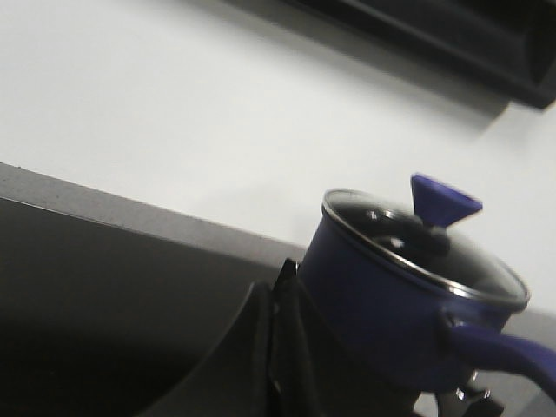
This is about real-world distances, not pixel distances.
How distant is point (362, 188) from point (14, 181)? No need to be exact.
18 inches.
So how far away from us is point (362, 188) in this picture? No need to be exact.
25 inches.
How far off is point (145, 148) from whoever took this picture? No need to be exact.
22 inches.
